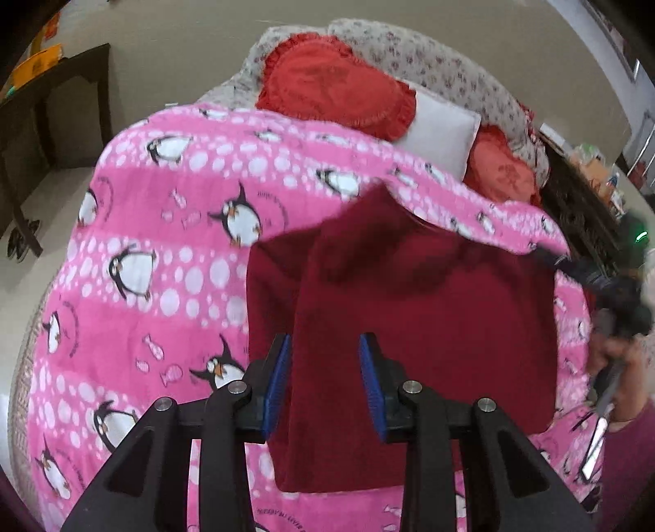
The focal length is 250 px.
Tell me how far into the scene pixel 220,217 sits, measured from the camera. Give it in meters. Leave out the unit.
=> 0.206
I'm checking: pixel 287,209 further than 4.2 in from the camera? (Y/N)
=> Y
